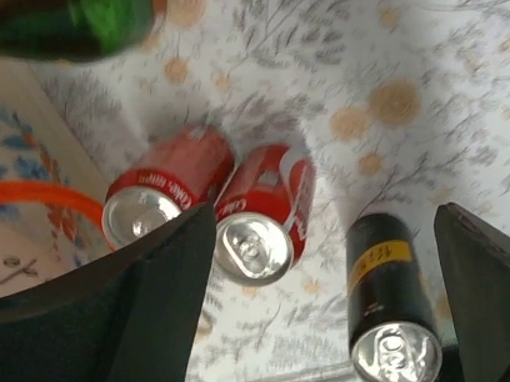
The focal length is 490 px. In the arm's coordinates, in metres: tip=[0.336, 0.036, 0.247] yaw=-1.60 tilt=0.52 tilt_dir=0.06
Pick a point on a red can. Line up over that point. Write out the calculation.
Red can: at (263, 206)
Going straight down, the gripper lands at: (343, 57)
Offset right in the image ≈ -0.046 m
Offset up in the image ≈ -0.073 m
Image right, in the arm's axes = (cos(yaw), sin(yaw)) = (cos(-1.60), sin(-1.60)) = (-0.029, -1.000)
Image up, in the arm's axes = (-sin(yaw), cos(yaw)) = (1.000, -0.029)
Move = offset right × image right + offset up × image up = -0.046 × (-0.029, -1.000) + (-0.073) × (1.000, -0.029) = (-0.072, 0.048) m
Target = tip + move = (0.336, 0.036) + (-0.072, 0.048) = (0.264, 0.084) m
Distance to move = √((-0.072)² + 0.048²) = 0.087 m
Lined up already (within 0.02 m)? 0.087 ≥ 0.02, so no
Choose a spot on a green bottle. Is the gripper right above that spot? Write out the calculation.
Green bottle: at (79, 9)
Going straight down, the gripper lands at: (343, 57)
Offset right in the image ≈ -0.141 m
Offset up in the image ≈ 0.046 m
Image right, in the arm's axes = (cos(yaw), sin(yaw)) = (cos(-1.60), sin(-1.60)) = (-0.029, -1.000)
Image up, in the arm's axes = (-sin(yaw), cos(yaw)) = (1.000, -0.029)
Move = offset right × image right + offset up × image up = -0.141 × (-0.029, -1.000) + 0.046 × (1.000, -0.029) = (0.050, 0.140) m
Target = tip + move = (0.336, 0.036) + (0.050, 0.140) = (0.386, 0.176) m
Distance to move = √(0.050² + 0.140²) = 0.149 m
Lined up (within 0.02 m)? 0.149 ≥ 0.02, so no
